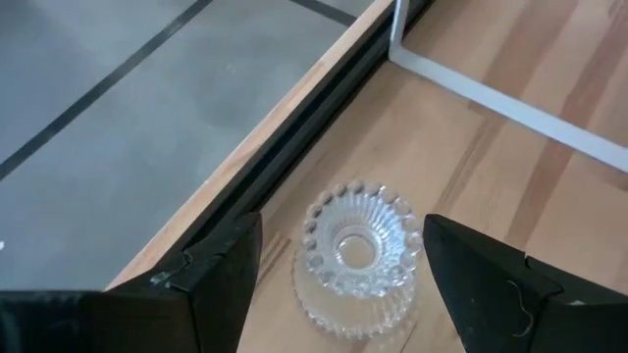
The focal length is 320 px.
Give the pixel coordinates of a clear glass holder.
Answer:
[355,257]

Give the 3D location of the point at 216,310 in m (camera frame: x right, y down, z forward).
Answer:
(-0.022, 0.029, 0.069)

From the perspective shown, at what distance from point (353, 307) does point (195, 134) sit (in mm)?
1229

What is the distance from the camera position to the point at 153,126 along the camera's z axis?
130.1 cm

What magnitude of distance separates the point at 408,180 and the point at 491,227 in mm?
55

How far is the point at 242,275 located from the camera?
85 mm

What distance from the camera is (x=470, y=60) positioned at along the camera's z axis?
23.9cm

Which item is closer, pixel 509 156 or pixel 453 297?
pixel 453 297

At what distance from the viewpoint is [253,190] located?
0.192m

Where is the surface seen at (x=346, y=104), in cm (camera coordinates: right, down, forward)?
(2.2, -5.5, 23.1)

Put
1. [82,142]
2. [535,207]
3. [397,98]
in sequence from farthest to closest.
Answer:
[82,142], [397,98], [535,207]

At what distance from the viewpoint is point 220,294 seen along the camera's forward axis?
7.1cm

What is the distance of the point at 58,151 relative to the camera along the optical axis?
4.219ft

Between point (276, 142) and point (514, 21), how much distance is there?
21.7cm

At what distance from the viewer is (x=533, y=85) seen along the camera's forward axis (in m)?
0.225

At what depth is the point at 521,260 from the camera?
0.233 ft

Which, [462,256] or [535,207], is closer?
[462,256]

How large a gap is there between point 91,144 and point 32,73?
0.574 meters
